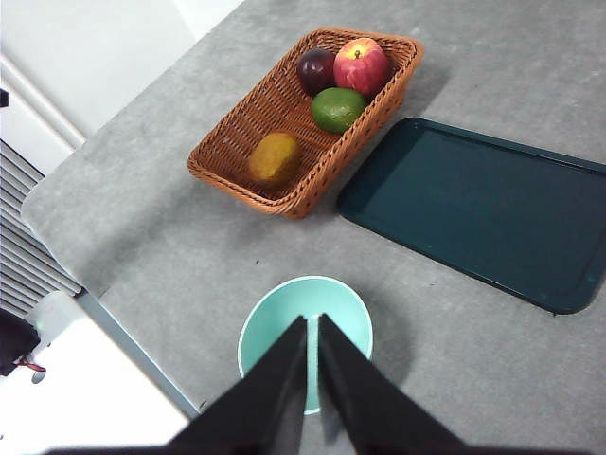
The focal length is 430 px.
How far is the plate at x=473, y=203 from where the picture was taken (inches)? 17.4 inches
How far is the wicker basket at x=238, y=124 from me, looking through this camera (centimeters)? 56.8 centimeters
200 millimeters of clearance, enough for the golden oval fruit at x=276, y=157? Yes
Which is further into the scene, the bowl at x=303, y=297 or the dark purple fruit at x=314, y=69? The dark purple fruit
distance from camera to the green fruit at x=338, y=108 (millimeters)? 509 millimeters
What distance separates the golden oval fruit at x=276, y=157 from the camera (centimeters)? 50.3 centimeters
